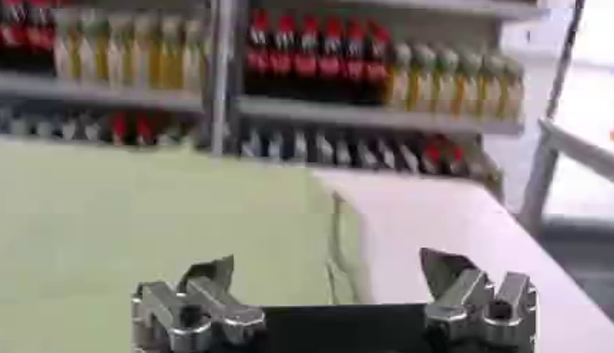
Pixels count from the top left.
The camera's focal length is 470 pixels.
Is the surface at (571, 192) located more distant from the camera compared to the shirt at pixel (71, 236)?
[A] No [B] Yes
[B] Yes

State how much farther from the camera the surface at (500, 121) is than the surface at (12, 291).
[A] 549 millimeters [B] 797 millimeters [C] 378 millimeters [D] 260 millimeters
[B] 797 millimeters

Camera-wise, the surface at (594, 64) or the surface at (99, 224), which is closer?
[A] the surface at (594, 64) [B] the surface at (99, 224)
[B] the surface at (99, 224)

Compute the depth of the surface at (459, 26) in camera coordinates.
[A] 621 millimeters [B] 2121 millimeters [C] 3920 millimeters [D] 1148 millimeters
[D] 1148 millimeters

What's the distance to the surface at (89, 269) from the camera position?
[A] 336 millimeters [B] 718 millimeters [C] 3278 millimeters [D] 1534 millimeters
[A] 336 millimeters

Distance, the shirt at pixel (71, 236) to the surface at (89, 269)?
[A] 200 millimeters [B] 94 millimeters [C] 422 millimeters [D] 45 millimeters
[D] 45 millimeters

